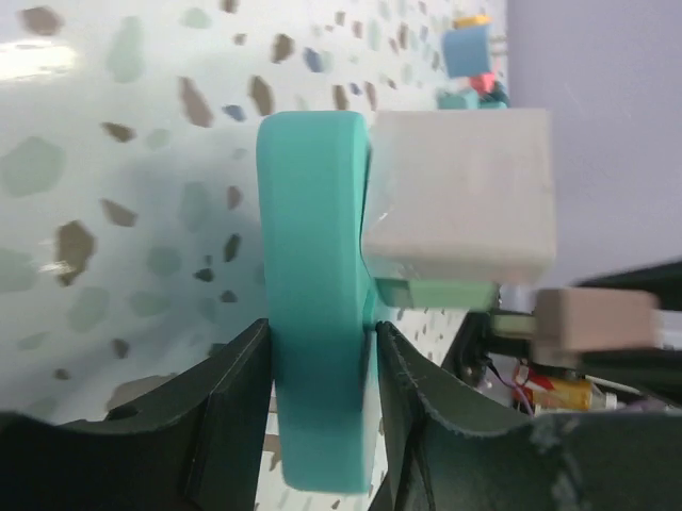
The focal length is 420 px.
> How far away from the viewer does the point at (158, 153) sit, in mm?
155 millimeters.
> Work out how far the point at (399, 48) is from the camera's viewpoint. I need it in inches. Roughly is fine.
13 inches.
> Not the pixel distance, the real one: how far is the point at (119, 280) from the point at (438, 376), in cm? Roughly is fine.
12 centimeters.
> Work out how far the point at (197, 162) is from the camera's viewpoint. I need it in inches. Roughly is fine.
7 inches.
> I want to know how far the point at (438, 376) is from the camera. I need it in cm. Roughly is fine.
9 centimeters.
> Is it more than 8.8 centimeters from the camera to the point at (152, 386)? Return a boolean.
True
